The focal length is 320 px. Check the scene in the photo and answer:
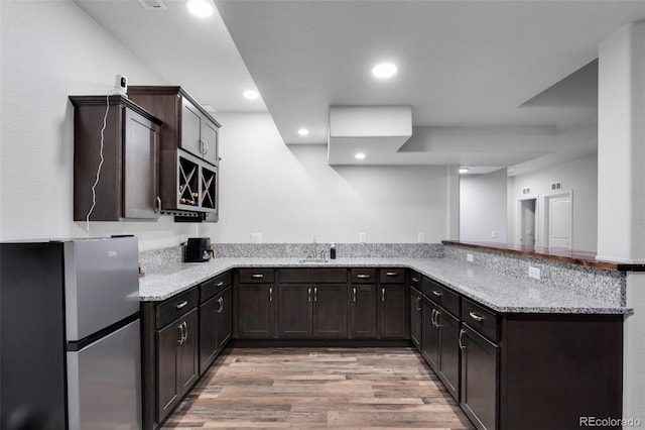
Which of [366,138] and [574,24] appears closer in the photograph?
[574,24]

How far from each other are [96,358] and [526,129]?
4.16 meters

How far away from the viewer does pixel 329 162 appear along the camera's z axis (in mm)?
3840

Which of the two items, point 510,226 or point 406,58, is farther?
point 510,226

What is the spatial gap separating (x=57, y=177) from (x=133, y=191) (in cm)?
41

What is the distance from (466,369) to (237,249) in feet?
9.38

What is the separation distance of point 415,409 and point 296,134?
9.27 feet

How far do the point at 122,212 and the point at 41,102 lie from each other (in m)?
0.76

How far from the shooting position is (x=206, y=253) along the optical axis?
3.67 m

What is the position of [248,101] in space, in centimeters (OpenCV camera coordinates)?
(-86, -131, 371)

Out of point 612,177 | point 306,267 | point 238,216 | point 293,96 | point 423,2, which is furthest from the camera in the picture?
point 238,216

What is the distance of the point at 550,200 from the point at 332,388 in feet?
20.2

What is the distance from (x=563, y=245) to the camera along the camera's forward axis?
6.09m

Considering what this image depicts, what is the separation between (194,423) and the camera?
2201mm

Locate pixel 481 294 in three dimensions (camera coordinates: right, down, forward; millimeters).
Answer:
(978, 487, 1973)

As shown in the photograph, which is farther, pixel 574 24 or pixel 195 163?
pixel 195 163

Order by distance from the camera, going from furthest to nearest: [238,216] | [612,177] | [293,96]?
1. [238,216]
2. [293,96]
3. [612,177]

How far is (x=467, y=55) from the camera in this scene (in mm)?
1936

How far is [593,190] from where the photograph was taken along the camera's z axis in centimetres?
537

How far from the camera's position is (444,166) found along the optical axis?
4.16 meters

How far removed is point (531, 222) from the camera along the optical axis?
7.17 metres

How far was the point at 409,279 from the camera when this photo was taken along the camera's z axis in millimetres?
3432

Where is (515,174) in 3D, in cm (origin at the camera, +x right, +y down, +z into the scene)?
(441, -93, 732)
